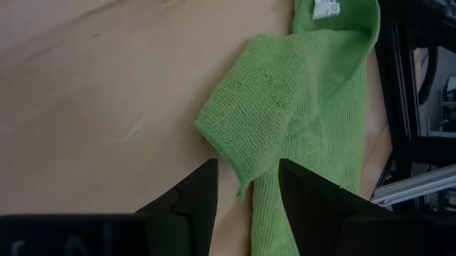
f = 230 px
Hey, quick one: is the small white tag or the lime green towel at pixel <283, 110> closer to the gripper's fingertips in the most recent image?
the lime green towel

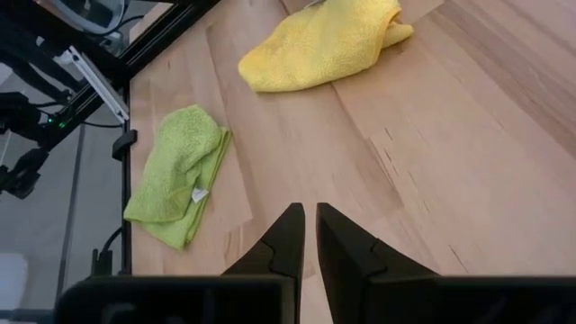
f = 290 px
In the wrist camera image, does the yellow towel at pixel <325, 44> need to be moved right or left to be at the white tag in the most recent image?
left

